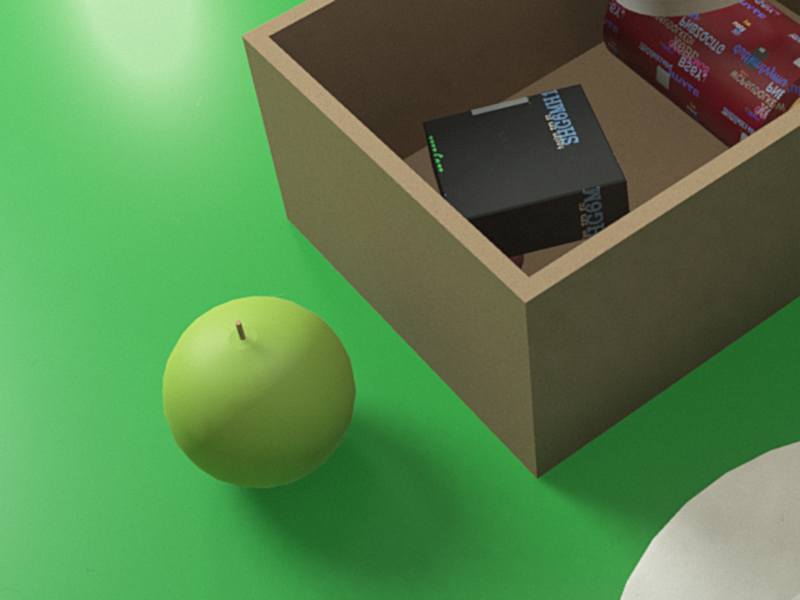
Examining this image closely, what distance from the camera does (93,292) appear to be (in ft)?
2.367

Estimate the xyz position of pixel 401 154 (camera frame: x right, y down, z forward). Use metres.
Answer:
(0.001, -0.074, 0.748)

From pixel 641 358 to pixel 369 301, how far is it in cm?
14.2

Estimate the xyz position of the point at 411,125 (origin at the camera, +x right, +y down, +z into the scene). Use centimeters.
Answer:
(0.6, -8.8, 73.9)

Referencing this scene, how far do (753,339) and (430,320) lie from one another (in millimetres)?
149

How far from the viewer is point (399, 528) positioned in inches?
24.34

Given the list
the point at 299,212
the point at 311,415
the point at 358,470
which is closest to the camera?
the point at 311,415

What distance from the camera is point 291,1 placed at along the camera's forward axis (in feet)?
2.781

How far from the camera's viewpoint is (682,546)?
581 millimetres

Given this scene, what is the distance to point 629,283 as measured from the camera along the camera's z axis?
57.1cm

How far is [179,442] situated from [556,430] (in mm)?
157

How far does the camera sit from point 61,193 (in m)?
0.768

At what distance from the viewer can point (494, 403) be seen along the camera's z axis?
2.037 feet

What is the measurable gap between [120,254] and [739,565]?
34.1cm

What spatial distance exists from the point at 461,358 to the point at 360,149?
0.331ft

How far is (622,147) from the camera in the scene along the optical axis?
0.741m

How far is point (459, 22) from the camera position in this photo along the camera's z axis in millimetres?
714

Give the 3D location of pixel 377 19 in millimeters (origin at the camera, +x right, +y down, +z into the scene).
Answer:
(-10, -130, 679)

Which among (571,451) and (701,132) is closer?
(571,451)

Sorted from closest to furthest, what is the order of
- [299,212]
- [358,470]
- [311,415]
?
[311,415]
[358,470]
[299,212]

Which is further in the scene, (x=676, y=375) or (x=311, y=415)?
(x=676, y=375)

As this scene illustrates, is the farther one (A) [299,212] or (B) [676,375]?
(A) [299,212]

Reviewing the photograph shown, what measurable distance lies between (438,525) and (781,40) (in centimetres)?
26.8
